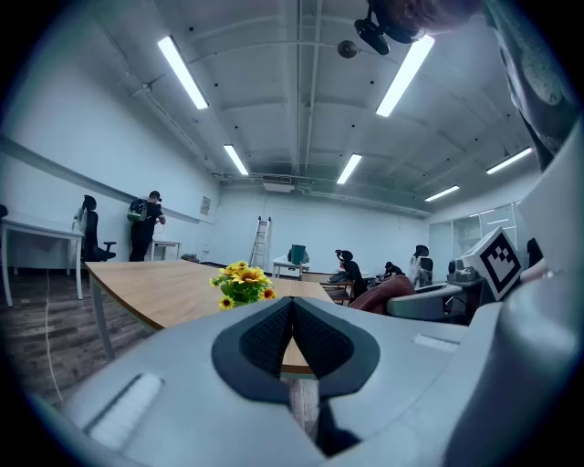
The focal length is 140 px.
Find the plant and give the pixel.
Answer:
(244, 284)

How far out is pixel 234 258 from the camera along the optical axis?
4.436 m

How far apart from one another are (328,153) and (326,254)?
3138 millimetres

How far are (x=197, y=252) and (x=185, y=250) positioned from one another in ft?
1.767

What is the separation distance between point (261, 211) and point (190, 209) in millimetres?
2272

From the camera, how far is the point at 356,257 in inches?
172.54

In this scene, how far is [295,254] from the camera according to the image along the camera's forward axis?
6.549ft

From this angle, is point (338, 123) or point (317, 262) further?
point (317, 262)

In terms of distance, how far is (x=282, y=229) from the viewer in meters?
4.598

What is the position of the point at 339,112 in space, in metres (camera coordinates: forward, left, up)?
(2.244, -1.002, 2.454)

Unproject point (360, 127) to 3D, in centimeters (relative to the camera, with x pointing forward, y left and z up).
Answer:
(249.5, -157.6, 235.9)

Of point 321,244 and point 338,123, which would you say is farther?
point 321,244

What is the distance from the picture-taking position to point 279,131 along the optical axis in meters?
2.813

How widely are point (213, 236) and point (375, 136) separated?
5.812 metres

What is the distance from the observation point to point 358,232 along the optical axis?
4.516 metres

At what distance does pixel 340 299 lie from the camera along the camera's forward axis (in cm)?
160.6

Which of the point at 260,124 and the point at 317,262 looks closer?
the point at 260,124

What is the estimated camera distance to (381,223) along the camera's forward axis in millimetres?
4541
